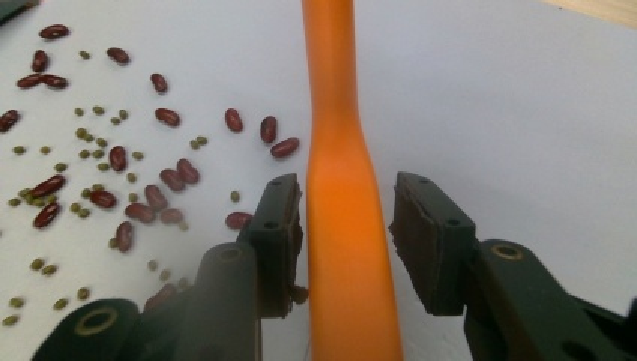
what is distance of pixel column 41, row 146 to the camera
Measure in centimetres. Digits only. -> 18.5
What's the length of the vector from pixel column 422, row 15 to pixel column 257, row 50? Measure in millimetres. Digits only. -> 113
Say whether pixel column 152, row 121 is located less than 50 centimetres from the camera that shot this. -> yes
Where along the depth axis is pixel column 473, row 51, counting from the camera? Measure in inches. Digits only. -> 8.0
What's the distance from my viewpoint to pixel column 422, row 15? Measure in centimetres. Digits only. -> 21.8
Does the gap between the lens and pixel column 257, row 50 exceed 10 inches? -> no
